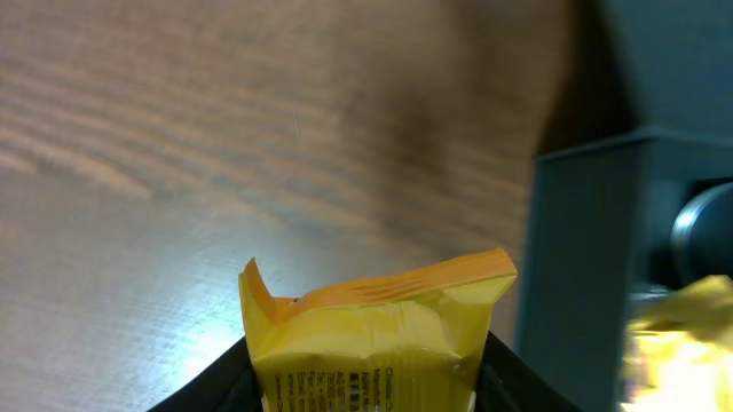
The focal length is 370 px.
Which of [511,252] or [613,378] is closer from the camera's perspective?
[613,378]

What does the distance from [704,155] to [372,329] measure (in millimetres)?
177

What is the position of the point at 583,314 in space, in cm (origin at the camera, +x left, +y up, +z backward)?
(-9.5, -4.8, -16.4)

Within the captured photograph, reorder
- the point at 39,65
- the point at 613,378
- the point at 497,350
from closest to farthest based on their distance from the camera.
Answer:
the point at 497,350, the point at 613,378, the point at 39,65

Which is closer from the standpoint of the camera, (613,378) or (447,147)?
(613,378)

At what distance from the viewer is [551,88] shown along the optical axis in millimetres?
220

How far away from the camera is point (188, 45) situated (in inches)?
7.95

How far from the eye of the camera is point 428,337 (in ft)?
0.237

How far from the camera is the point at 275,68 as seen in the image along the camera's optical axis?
0.677 feet

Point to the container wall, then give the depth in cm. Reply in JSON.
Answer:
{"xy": [578, 252], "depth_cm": 17.2}

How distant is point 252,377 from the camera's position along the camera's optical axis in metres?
0.070

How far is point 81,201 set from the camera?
200 millimetres

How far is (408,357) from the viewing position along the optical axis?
2.80 inches

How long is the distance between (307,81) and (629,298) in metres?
0.183

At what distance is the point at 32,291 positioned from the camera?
199mm

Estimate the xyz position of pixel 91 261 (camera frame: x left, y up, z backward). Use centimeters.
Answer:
(15.2, -3.0, -20.1)

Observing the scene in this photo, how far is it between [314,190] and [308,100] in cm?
5.1

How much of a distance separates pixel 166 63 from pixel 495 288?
20.9cm
